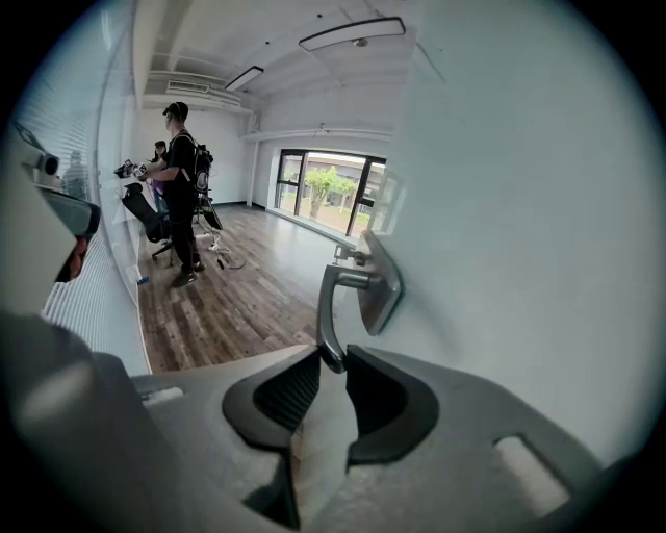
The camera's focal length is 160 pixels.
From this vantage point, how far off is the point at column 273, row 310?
1.31 meters
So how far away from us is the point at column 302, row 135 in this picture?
2.43 meters
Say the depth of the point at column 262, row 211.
3.56 meters
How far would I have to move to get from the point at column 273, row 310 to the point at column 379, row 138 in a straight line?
2.76 meters
